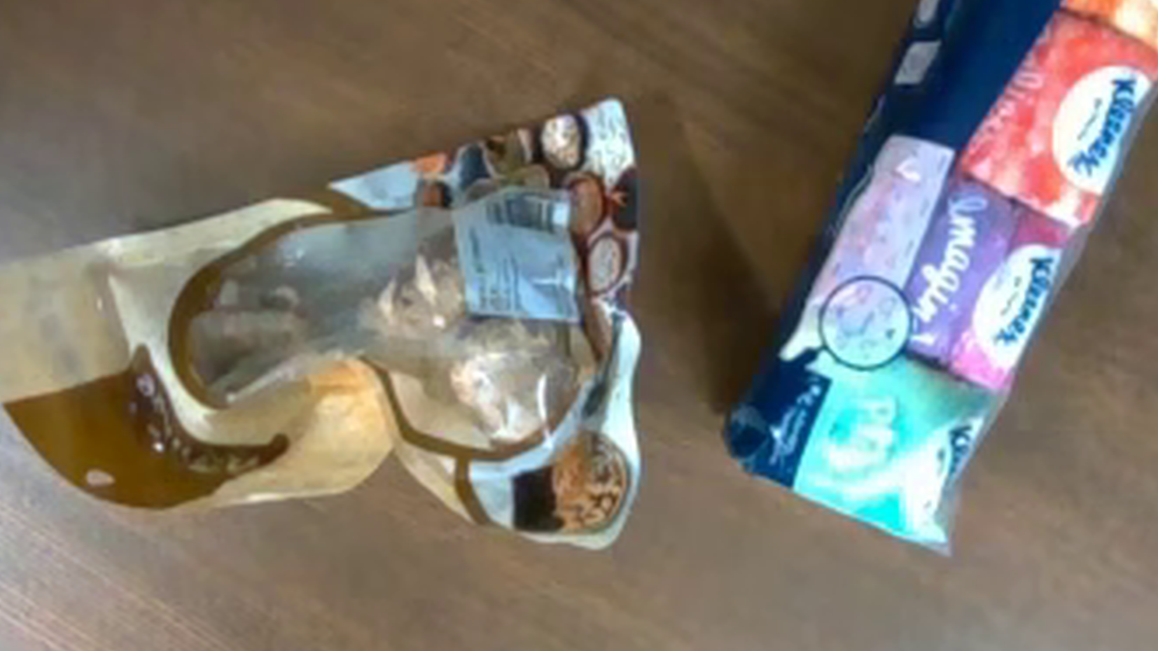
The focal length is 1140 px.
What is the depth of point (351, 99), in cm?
38.2
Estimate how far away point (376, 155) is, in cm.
38.4
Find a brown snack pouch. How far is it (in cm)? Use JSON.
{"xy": [376, 316], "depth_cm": 35.7}
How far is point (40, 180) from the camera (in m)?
0.387
